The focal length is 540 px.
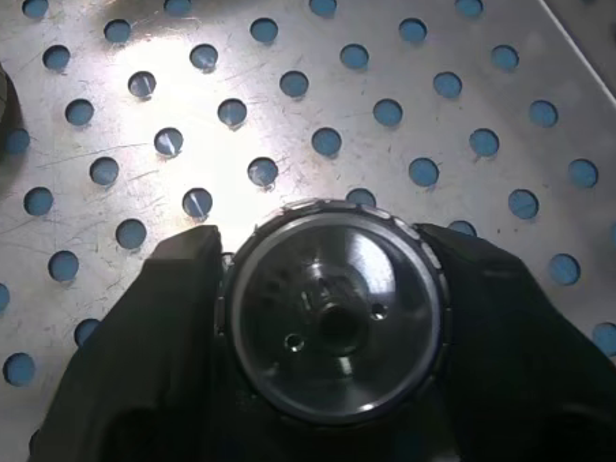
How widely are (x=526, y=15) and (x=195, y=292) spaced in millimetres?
102

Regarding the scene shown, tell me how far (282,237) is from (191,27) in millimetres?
58

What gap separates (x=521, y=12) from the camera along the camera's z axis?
0.126m

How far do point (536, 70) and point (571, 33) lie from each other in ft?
0.045

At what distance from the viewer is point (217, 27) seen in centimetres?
11.9

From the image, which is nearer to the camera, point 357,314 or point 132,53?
point 357,314

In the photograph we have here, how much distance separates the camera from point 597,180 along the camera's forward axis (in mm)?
119

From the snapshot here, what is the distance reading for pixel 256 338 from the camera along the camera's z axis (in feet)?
0.299

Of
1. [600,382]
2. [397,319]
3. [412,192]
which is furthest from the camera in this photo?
[412,192]

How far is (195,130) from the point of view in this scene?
0.373ft

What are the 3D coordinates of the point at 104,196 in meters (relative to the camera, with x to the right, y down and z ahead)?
(-0.043, -0.007, 0.108)

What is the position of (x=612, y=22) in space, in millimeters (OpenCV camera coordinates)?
(71, -49, 127)

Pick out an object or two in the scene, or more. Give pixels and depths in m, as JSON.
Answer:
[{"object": "metal roller", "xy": [333, 315], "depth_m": 0.090}]

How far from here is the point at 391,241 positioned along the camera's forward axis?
0.312 ft

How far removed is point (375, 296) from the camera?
3.62 inches

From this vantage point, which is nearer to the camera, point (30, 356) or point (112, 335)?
point (112, 335)

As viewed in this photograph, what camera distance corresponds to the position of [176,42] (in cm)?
11.8

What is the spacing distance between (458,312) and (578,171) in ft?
0.169
